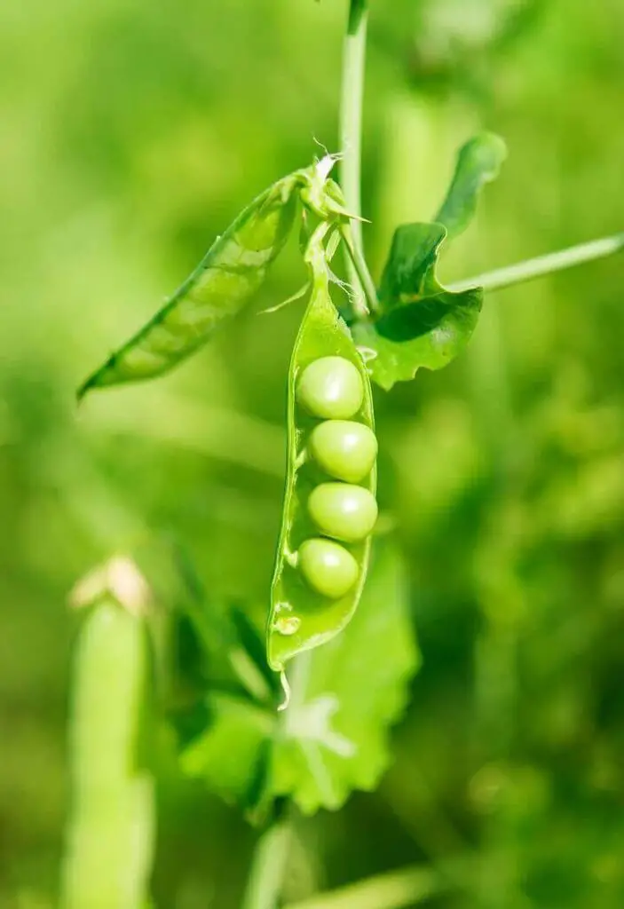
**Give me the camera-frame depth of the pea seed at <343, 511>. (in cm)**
About 24 cm

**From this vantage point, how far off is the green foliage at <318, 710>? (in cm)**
About 31 cm

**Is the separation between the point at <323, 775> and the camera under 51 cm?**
Yes

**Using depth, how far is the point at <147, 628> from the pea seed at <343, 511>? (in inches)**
About 4 in

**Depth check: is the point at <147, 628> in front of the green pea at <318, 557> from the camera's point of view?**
No

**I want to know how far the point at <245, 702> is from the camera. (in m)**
About 0.31 m

